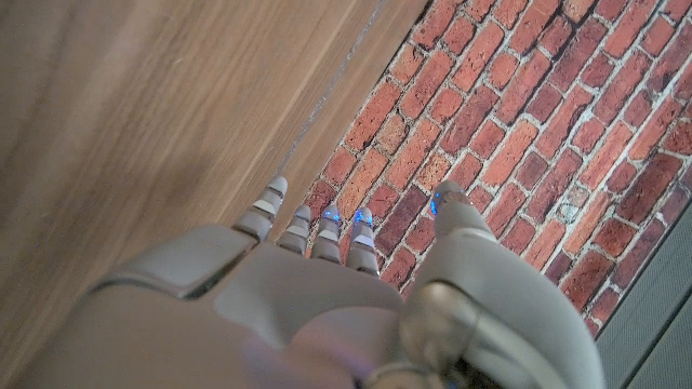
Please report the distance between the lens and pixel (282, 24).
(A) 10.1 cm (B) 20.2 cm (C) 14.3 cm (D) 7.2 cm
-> (B)
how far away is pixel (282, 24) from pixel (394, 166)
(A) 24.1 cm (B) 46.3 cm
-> (B)
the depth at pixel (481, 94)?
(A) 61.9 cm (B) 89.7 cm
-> (A)
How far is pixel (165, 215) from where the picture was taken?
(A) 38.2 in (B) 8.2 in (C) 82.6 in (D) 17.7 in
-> (B)
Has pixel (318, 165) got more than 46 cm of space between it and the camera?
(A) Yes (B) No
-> (A)
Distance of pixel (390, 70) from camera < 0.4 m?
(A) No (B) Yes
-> (A)
